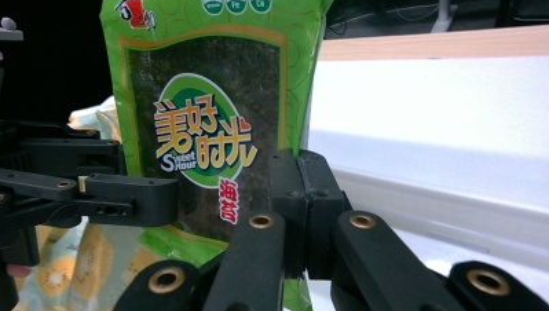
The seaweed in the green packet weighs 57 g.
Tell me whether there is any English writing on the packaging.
Yes, there are English words printed on it.
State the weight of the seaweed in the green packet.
57 g
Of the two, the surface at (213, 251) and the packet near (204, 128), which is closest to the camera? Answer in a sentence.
Between the surface at (213, 251) and the packet near (204, 128), the one more in the foreground is the packet near (204, 128).
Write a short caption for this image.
Gripper at a green seaweed packet
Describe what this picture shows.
A black robotic gripper is in front of a green packet of seaweed with Chinese lettering, with a white surface to the right and an orange-patterned material at the lower left.
